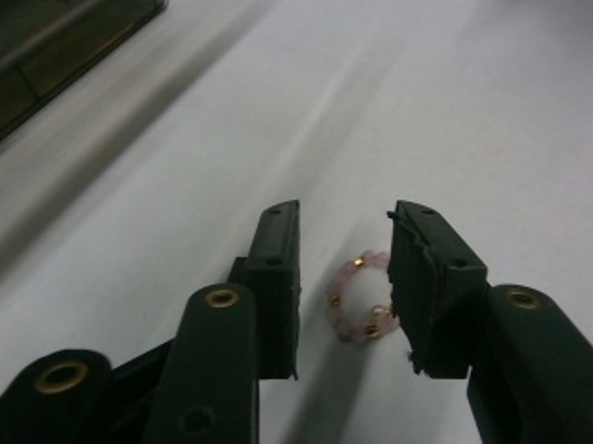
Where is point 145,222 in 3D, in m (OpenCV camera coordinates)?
(-0.050, 0.000, 0.135)

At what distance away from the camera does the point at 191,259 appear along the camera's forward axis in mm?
128

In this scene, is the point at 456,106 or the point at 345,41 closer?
the point at 456,106

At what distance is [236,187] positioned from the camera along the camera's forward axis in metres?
0.143

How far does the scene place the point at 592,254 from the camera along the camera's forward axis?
133mm

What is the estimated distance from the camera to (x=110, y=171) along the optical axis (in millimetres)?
146

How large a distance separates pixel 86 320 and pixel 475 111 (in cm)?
16.3

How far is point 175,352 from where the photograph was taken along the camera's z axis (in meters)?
0.059

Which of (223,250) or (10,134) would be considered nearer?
(223,250)

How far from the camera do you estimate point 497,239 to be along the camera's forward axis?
0.442 ft

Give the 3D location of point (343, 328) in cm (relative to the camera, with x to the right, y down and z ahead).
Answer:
(1.4, 3.1, 11.8)

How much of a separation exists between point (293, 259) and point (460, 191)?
0.090 metres

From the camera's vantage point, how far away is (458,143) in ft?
0.516

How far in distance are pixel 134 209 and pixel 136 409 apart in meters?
0.088

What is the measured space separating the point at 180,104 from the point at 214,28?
0.052m

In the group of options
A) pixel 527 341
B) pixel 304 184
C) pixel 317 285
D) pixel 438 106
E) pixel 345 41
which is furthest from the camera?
pixel 345 41

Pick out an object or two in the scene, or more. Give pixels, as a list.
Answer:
- bead ring (362, 298)

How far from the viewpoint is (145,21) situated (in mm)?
189
